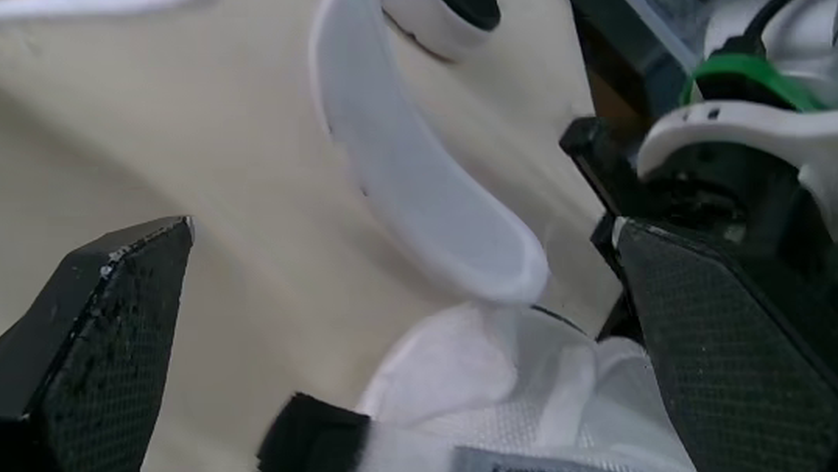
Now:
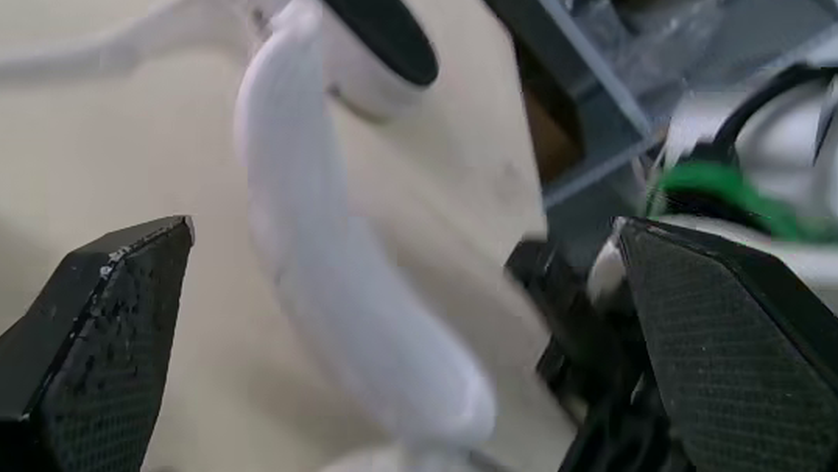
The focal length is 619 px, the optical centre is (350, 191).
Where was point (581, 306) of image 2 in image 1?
[622, 167]
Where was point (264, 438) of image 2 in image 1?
[376, 266]
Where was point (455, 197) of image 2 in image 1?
[518, 129]
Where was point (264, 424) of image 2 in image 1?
[376, 257]
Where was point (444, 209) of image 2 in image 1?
[509, 137]
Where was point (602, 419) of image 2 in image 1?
hidden
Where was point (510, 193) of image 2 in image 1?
hidden
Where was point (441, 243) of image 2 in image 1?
[507, 163]
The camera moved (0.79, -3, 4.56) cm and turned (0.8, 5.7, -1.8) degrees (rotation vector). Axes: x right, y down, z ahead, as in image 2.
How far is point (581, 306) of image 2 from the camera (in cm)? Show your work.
In image 1: (622, 167)
Lens distortion: small
With the camera's turn undone = (622, 167) rotated by (-0.8, -5.7, 1.8) degrees = (552, 184)
Shift in y = 184 - 306 = -122 px
Pixels from centre = 184 - 191 = -7 px
Depth = (focal length · move down - pixels from centre · move ahead) / shift = (619 · (-3) - (-7) · 4.56) / (-122) = (-1857 - (-31.92)) / (-122) = -1825.08 / (-122) = 15.0 cm
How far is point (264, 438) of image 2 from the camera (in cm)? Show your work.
In image 1: (376, 266)
Lens distortion: small
With the camera's turn undone = (376, 266) rotated by (-0.8, -5.7, 1.8) degrees = (312, 275)
Shift in y = 275 - 438 = -163 px
Pixels from centre = 275 - 191 = 84 px
Depth = (focal length · move down - pixels from centre · move ahead) / shift = (619 · (-3) - 84 · 4.56) / (-163) = (-1857 - 383.04) / (-163) = -2240.04 / (-163) = 13.7 cm
